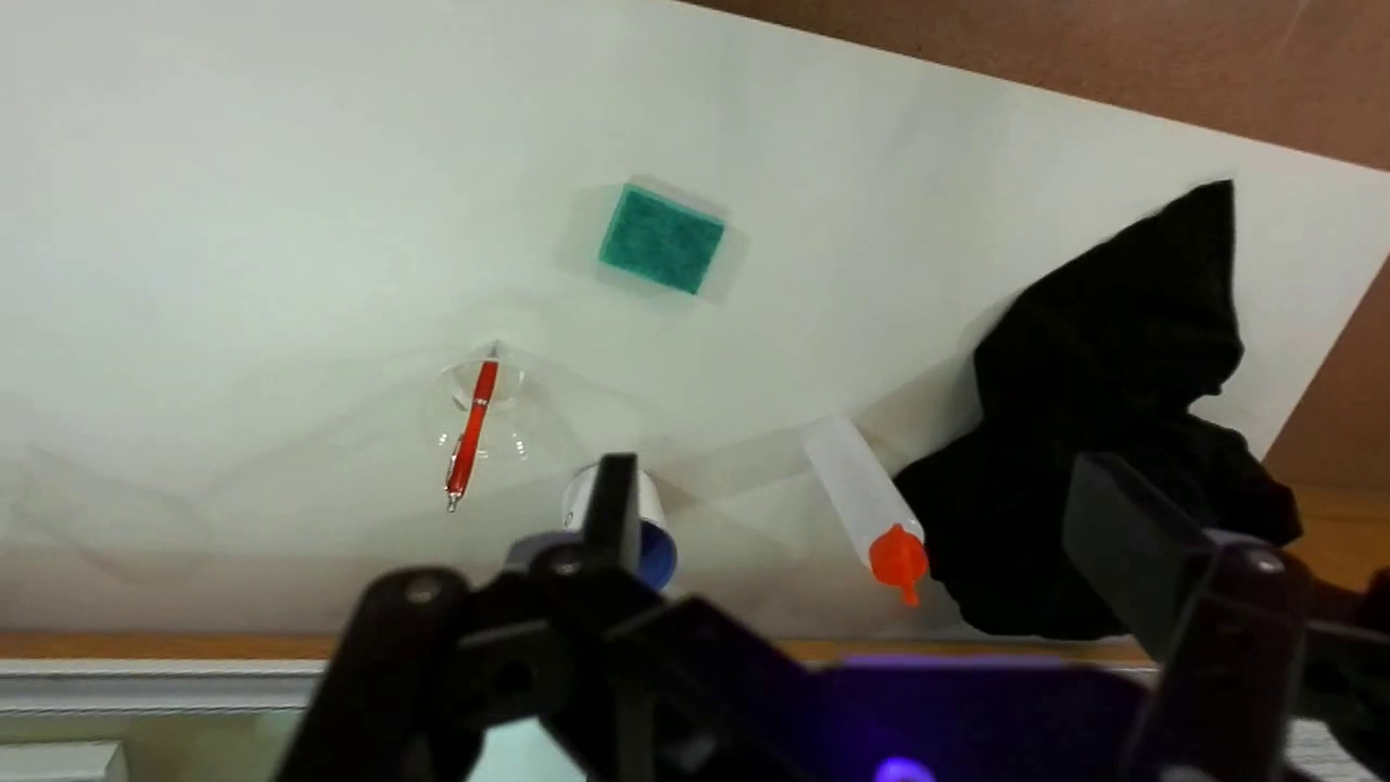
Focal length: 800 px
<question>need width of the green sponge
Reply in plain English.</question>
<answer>The width across the green sponge works out to 82 millimeters.</answer>
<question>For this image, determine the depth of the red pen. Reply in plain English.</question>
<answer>From the lens, the red pen is about 670 millimeters away.</answer>
